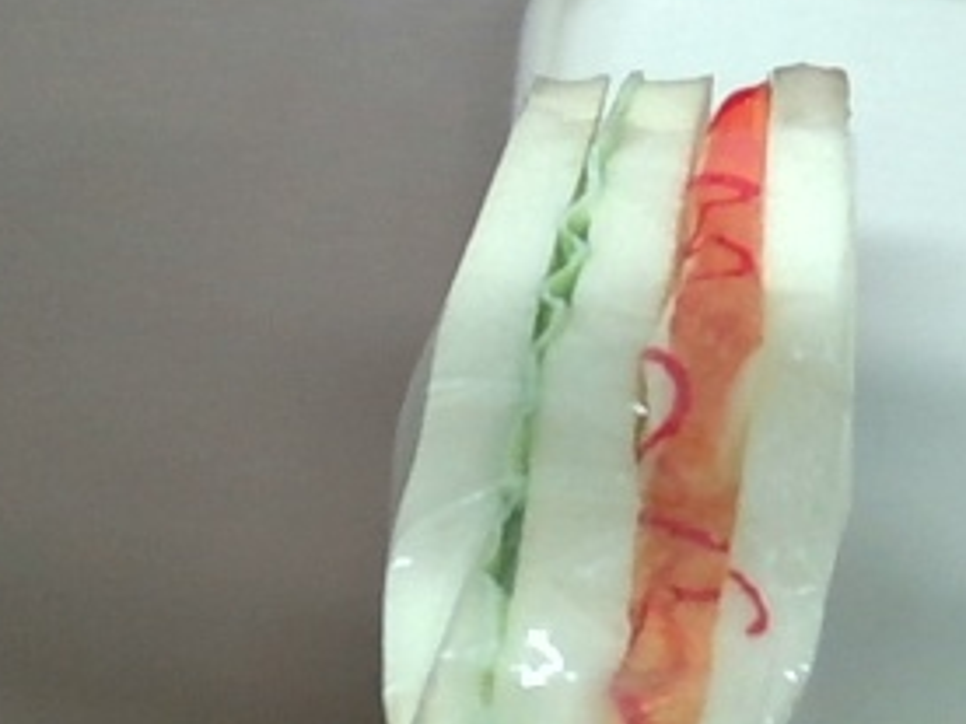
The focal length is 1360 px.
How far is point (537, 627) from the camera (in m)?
0.135
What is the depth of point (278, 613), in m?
0.382
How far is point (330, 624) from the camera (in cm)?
38.3
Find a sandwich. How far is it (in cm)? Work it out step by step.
Position in the image: (624, 568)
Edges: (389, 548), (818, 637)
Size in pixels = √((818 − 389)² + (637 − 548)²) = 438 px
True size ≈ 4.6 cm
Distance from the camera = focal length × true size / size in pixels = 1360 × 4.6 / 438 = 14.3 cm
